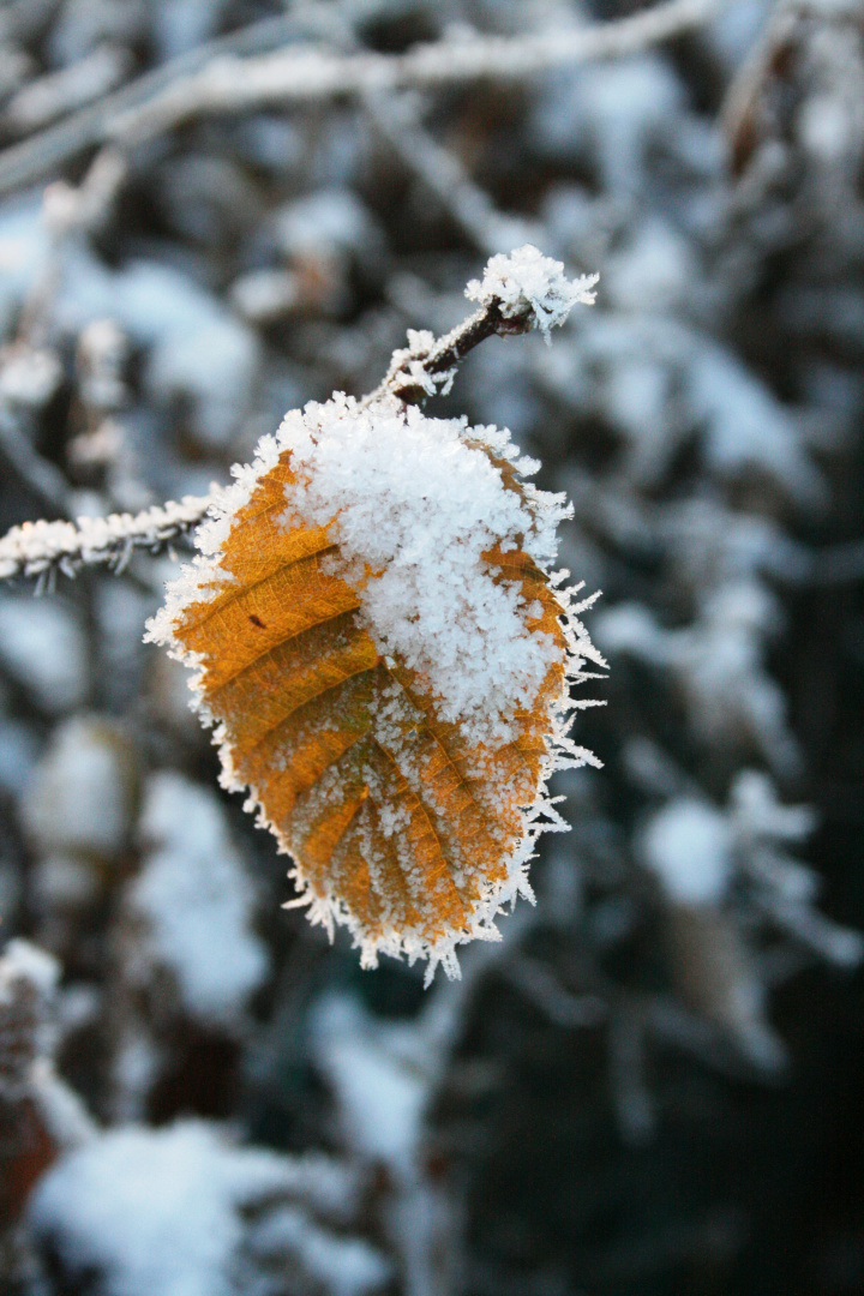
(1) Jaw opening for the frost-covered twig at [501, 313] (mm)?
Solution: 5mm
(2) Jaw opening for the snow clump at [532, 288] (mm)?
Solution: 10mm
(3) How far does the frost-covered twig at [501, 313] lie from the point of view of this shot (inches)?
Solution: 3.7in
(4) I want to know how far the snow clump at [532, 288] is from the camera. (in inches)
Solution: 3.7in
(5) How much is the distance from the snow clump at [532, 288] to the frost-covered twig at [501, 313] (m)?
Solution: 0.003m
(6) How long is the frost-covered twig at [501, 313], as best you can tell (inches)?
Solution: 0.9in
